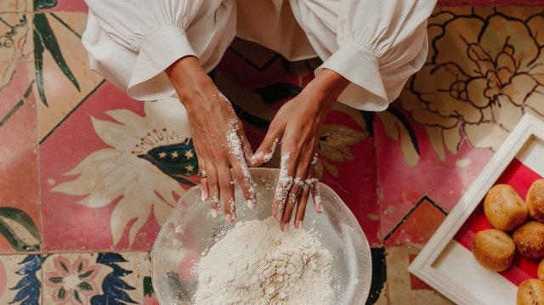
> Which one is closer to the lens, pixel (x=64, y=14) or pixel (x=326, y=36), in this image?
Pixel (x=326, y=36), I think.
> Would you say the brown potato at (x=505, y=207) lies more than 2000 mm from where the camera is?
no
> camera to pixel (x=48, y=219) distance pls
The depth is 1115 mm.
